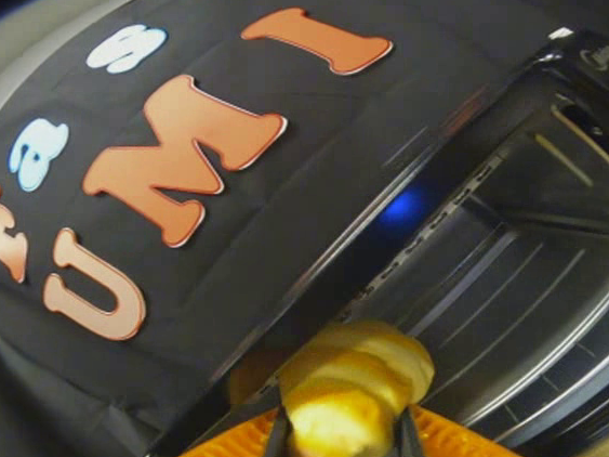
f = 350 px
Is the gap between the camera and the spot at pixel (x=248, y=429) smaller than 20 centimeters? yes
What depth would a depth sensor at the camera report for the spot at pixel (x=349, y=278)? 12.3 centimeters
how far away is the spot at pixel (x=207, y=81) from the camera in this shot 60.3 centimeters
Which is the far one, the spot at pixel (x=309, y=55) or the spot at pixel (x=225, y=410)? the spot at pixel (x=309, y=55)
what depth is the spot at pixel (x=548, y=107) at 10.0 centimeters
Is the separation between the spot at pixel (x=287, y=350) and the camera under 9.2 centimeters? no
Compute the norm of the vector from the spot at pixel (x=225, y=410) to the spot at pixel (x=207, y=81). 64.5 centimeters
